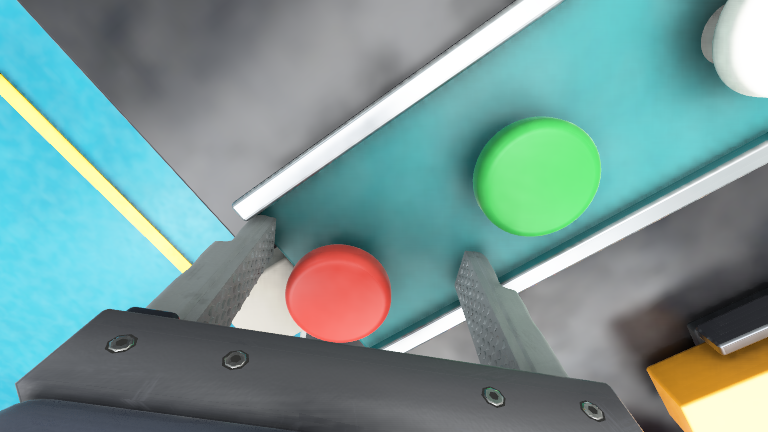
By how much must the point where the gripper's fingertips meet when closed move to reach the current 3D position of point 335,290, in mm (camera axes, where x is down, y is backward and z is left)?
(12, 25, 12)

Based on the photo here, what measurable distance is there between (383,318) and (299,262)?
0.137ft

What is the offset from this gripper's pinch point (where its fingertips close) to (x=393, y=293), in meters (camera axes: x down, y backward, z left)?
(0.021, -0.008, -0.012)

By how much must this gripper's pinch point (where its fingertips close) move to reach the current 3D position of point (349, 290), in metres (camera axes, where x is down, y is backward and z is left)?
(0.012, 0.025, 0.007)

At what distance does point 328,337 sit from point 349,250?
0.131 ft

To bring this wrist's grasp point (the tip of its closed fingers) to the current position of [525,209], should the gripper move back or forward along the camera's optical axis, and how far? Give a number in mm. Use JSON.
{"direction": "back", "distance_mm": 38}

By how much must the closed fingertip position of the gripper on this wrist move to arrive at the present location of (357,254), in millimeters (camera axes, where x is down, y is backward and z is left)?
(-2, 26, 3)

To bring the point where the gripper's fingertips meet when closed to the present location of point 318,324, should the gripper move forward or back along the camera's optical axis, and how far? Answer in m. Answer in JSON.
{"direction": "back", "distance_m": 0.019}

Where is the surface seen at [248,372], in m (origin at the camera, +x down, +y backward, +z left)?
(0.029, -0.063, 0.025)

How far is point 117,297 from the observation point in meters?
1.23

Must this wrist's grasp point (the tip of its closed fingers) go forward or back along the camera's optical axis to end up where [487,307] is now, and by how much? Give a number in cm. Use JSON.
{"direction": "back", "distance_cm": 4.0}

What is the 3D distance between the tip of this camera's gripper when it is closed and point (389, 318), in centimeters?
3.9

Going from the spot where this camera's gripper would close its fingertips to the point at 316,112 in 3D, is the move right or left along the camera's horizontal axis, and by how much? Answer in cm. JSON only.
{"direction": "left", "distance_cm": 2.6}

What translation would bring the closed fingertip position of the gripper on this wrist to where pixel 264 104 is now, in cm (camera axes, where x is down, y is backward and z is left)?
(-7.2, -0.7, 5.2)

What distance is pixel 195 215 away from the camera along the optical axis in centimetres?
111.5

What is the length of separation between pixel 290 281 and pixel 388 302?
4.0 centimetres

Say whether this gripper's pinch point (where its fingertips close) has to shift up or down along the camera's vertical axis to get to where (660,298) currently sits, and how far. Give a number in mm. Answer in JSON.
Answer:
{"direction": "down", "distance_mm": 33}

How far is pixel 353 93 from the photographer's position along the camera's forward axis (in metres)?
0.17

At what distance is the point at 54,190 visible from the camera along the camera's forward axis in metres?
1.08

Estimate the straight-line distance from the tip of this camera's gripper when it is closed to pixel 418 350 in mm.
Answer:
99
